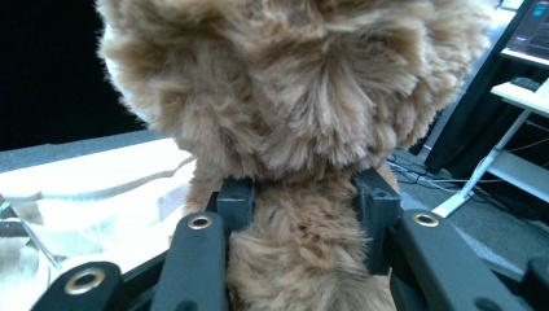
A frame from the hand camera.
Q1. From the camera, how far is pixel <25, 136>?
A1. 1.184 m

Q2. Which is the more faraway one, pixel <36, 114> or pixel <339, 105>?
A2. Pixel <36, 114>

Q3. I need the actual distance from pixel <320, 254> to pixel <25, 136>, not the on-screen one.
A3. 1.544 m

